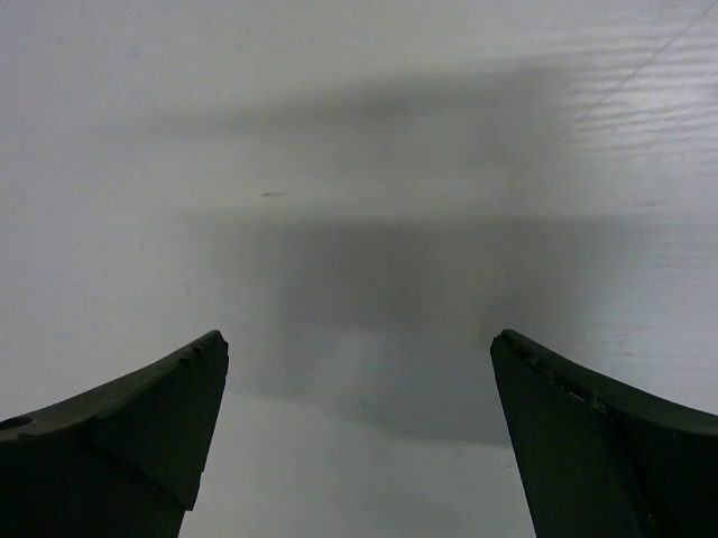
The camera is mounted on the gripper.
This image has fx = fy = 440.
(1) For this image, determine the depth of the spot at [683, 131].
Solution: 4.9in.
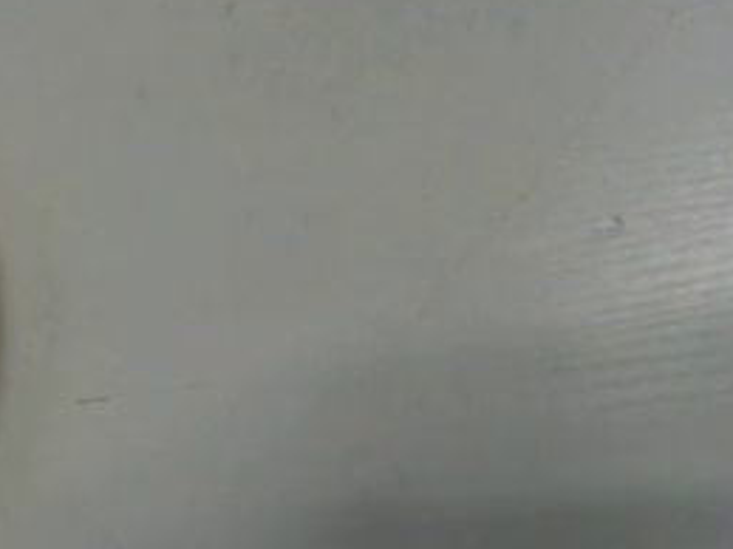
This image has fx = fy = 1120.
(2) For this image, determine the depth of the spot at [315, 505].
Solution: 11.4in.
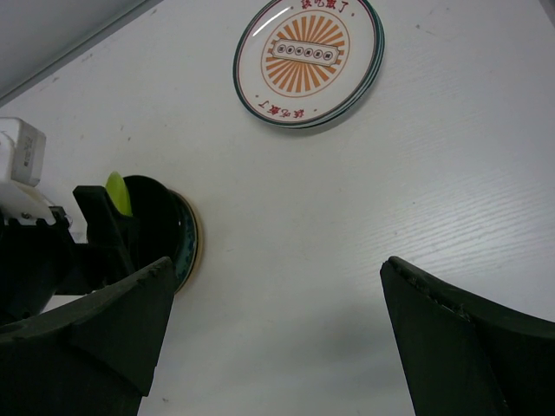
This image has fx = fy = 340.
(3) For this image, determine the depth of the spot at [367, 308].
Solution: 13.7in.
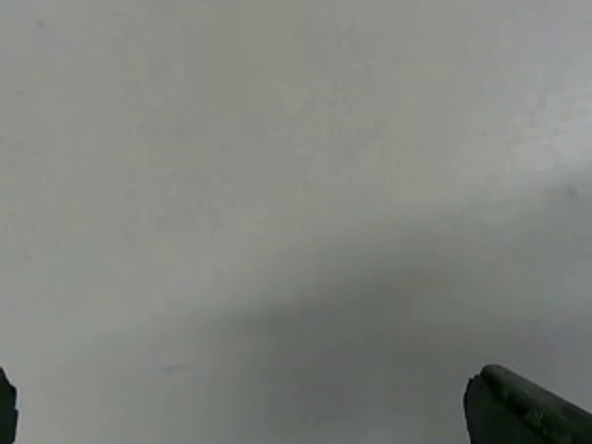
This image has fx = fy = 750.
(4) For this image, determine the depth of the spot at [357, 111].
Solution: 9.8in.
